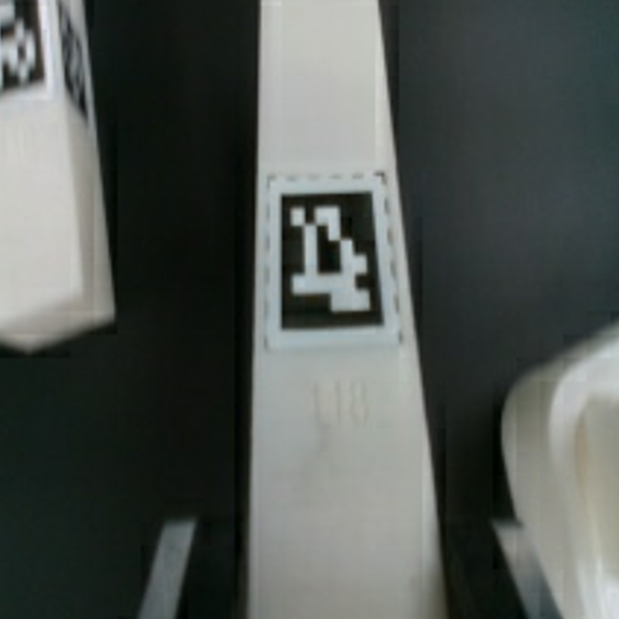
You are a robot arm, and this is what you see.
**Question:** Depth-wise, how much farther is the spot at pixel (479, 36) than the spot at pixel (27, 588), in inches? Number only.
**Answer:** 1.2

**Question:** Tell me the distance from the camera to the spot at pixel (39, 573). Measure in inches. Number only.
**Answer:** 6.3

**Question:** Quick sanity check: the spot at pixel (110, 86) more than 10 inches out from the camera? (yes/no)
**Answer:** no

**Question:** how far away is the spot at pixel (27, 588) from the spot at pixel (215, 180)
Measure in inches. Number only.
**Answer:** 4.0

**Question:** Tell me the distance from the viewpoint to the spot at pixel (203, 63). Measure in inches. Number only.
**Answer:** 7.0

